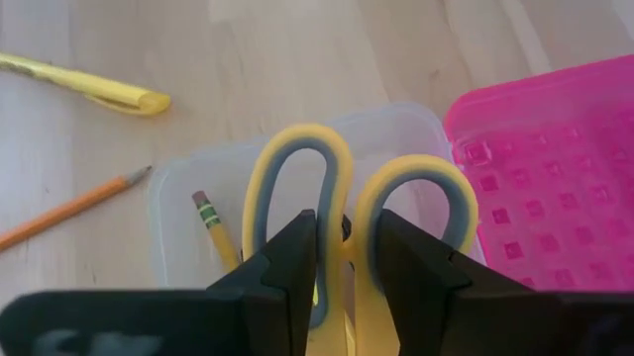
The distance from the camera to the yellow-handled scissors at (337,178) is 10 cm.
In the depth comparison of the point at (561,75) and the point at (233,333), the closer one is the point at (233,333).
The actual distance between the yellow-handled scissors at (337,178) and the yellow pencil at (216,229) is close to 8 cm.
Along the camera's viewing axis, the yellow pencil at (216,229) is 16 cm out.
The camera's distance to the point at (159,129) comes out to 18 cm.
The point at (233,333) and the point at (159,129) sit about 18 cm from each other.
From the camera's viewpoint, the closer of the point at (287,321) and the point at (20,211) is the point at (287,321).
